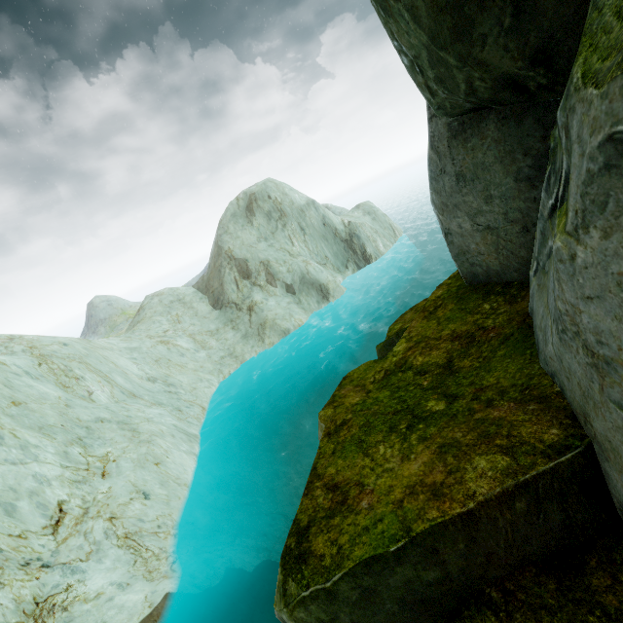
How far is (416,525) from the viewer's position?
262cm

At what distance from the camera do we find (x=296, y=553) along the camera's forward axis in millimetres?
3021

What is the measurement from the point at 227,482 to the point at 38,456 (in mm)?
8134

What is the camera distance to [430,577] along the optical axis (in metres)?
2.55

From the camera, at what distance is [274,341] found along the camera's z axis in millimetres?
26484

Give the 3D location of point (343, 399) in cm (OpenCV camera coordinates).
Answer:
(55, 153, 543)

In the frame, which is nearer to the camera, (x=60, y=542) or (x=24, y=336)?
(x=60, y=542)

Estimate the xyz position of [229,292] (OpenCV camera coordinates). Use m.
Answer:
(-7.97, -1.84, 30.17)

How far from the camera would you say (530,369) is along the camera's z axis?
134 inches

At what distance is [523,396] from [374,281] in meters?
33.7

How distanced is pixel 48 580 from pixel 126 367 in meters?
11.8

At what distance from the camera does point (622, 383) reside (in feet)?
5.98

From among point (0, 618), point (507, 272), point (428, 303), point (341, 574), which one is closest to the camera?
point (341, 574)

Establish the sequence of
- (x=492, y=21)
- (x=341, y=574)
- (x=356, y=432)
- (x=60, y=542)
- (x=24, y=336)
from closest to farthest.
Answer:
(x=492, y=21), (x=341, y=574), (x=356, y=432), (x=60, y=542), (x=24, y=336)

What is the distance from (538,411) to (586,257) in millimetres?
1757

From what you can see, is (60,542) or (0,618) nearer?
(0,618)

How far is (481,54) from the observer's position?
2502 mm

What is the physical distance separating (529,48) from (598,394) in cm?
254

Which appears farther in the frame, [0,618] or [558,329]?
[0,618]

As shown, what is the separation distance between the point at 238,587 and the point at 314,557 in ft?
39.8

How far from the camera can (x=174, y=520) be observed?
512 inches

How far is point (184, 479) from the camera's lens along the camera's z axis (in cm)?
1481

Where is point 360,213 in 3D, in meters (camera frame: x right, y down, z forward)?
(6.47, -12.88, 41.00)
